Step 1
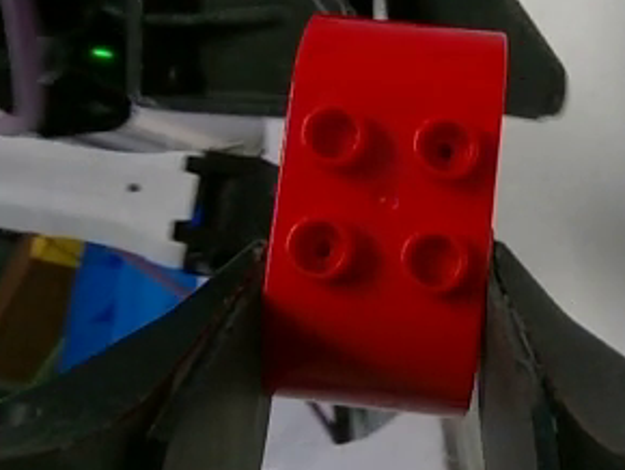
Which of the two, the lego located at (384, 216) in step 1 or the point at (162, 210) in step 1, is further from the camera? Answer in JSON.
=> {"result": "point at (162, 210) in step 1"}
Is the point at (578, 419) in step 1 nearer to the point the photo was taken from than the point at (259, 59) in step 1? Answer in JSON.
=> {"result": true}
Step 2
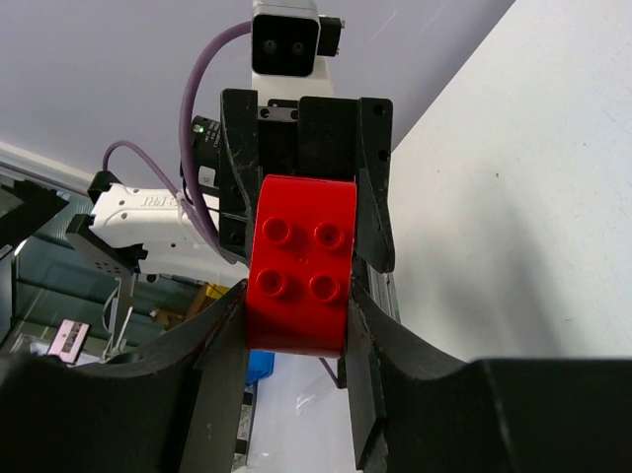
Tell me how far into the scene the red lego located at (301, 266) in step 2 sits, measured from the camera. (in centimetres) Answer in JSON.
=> {"result_cm": 12.5}
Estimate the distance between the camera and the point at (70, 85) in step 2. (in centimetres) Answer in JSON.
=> {"result_cm": 70.4}
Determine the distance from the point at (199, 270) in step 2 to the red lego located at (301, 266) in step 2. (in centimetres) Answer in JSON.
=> {"result_cm": 43.5}
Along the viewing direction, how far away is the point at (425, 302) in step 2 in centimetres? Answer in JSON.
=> {"result_cm": 49.6}
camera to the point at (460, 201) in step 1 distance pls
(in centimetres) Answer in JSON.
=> {"result_cm": 12.3}
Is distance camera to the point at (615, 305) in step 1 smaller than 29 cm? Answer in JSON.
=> {"result": false}
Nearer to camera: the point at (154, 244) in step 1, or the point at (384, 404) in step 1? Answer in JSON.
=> {"result": "point at (384, 404) in step 1"}
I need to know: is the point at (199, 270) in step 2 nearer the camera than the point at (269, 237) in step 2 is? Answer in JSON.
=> {"result": false}
